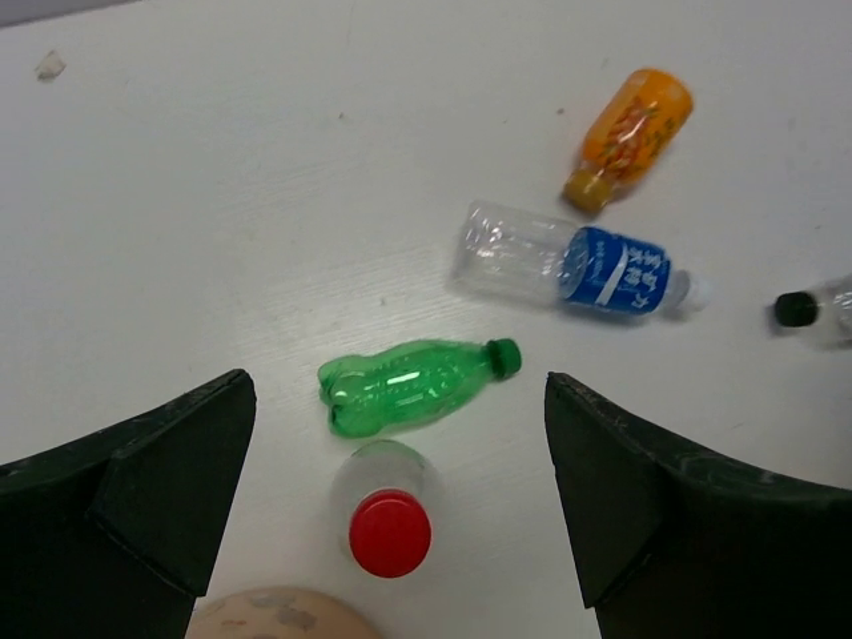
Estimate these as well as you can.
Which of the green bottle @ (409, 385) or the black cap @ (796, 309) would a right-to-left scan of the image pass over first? the black cap
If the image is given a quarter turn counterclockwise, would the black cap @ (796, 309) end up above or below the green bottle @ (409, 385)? above
